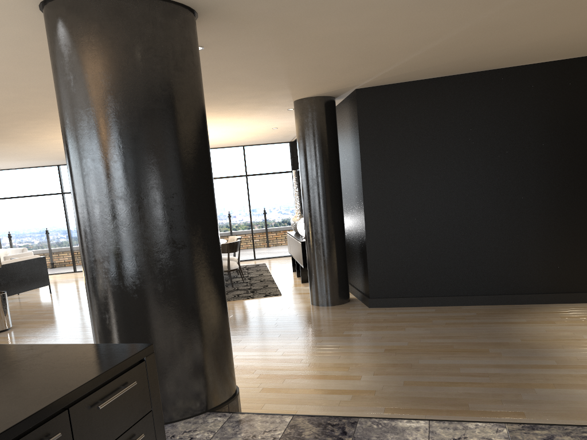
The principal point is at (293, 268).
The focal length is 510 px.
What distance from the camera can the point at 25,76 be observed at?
4291mm

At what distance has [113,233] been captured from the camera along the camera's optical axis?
9.64 ft

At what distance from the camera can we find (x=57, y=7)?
2769 mm

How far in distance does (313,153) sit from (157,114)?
3794 millimetres

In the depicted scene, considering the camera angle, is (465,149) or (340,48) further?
(465,149)

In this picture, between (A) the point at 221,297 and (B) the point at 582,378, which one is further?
(B) the point at 582,378

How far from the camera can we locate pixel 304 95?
628 cm

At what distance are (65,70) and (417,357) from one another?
3.52 m

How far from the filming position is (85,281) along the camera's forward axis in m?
3.09

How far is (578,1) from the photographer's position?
3.62m

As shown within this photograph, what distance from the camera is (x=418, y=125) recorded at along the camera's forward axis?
6029mm

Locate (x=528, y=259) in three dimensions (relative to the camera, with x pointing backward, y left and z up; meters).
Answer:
(-5.95, -2.77, 0.11)

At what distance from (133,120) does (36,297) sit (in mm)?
8024

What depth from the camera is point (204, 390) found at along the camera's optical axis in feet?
10.7

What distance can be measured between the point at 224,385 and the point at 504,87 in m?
4.64

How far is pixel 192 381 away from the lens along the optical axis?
3.20 metres

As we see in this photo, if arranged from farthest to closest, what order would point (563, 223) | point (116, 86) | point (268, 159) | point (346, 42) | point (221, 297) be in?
1. point (268, 159)
2. point (563, 223)
3. point (346, 42)
4. point (221, 297)
5. point (116, 86)

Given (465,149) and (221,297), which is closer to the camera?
(221,297)

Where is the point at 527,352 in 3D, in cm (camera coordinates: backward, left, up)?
(-444, -205, -74)

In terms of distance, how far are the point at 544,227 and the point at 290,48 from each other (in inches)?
143

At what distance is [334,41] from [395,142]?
226 centimetres

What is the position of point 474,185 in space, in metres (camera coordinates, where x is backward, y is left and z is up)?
(-5.97, -2.13, 0.98)

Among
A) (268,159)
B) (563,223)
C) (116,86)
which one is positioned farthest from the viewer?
(268,159)
